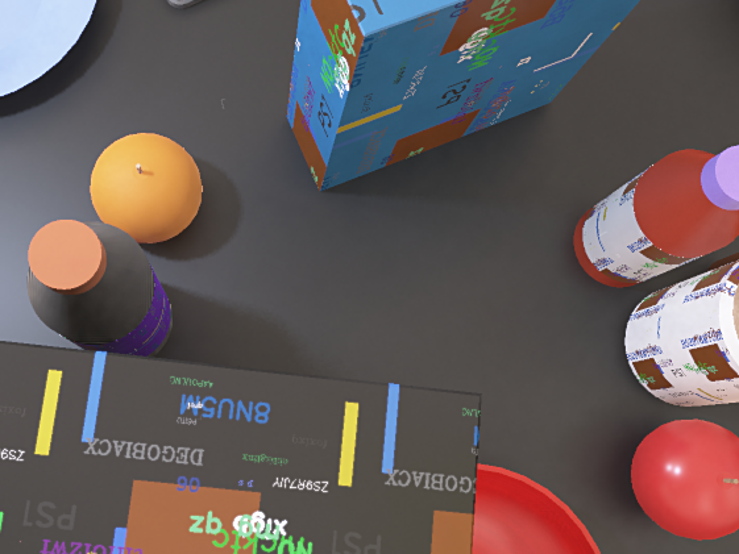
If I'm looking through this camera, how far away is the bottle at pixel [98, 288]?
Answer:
Approximately 0.350 meters
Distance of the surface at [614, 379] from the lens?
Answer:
Approximately 0.538 meters
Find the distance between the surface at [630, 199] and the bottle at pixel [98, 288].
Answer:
Approximately 0.301 meters
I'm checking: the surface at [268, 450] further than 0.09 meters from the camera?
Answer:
Yes
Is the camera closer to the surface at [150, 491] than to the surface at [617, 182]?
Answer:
Yes
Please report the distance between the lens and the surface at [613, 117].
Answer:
Approximately 0.578 meters
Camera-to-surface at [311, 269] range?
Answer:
Approximately 0.523 meters
